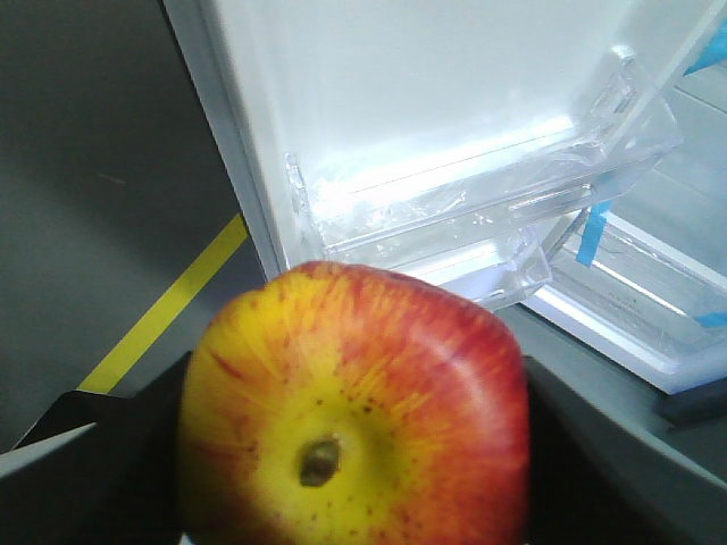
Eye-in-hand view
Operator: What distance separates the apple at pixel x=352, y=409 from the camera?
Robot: about 9.3 cm
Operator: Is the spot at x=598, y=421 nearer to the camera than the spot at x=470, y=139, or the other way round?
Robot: the spot at x=598, y=421
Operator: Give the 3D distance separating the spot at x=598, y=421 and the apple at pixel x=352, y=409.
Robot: about 3.8 cm
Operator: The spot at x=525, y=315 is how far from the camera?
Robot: about 116.5 cm
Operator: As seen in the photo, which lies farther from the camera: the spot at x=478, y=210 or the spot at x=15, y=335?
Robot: the spot at x=15, y=335
